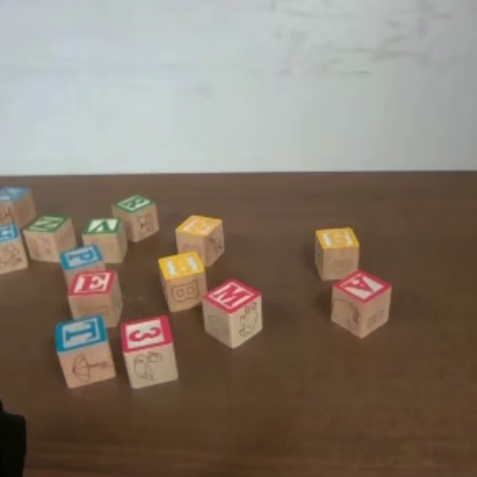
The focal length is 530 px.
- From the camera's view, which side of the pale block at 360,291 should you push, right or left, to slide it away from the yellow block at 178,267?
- Left
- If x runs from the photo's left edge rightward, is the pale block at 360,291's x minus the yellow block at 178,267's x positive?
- Yes
